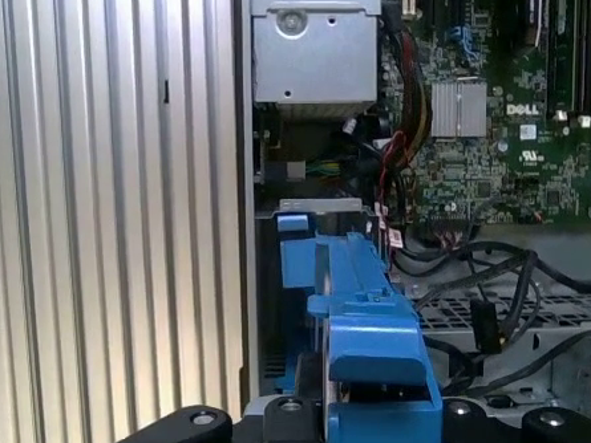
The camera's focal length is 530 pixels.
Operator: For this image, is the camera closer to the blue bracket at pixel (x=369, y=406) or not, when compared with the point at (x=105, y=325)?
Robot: yes
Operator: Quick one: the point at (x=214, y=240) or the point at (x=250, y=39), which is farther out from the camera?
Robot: the point at (x=214, y=240)
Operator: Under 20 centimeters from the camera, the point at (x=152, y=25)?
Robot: no
